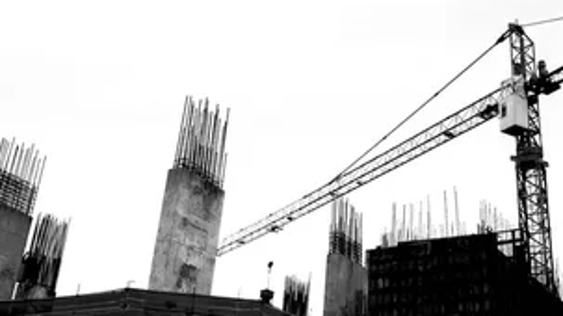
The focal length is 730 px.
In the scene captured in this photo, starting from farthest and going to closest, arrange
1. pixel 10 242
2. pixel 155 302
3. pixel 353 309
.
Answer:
pixel 353 309 > pixel 10 242 > pixel 155 302

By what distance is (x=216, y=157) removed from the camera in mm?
21626

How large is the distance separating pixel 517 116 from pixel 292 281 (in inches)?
667

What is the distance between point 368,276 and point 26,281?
616 inches

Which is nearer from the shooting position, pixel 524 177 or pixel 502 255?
pixel 502 255

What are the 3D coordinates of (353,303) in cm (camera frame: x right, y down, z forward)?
(302, 604, 3049)

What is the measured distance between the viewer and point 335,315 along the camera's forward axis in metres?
28.8

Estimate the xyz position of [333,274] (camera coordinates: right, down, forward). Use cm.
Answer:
(213, 472, 2989)

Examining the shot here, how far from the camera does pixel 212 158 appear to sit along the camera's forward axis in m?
21.5

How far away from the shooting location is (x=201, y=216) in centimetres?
2053

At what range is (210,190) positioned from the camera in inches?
826

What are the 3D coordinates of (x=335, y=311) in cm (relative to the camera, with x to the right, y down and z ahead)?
(214, 602, 2898)

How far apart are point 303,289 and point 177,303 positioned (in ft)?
77.6

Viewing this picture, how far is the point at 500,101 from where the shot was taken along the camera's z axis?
45.0m

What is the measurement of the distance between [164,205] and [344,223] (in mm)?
14373

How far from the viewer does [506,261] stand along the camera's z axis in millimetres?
27704

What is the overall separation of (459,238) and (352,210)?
7109 millimetres

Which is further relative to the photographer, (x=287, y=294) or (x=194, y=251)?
(x=287, y=294)

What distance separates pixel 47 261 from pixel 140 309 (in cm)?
2065

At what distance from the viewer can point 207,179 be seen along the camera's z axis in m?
21.0

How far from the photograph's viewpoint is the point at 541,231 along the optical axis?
41.1m

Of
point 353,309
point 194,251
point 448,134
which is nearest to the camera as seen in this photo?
point 194,251

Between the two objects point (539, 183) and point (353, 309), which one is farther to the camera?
point (539, 183)
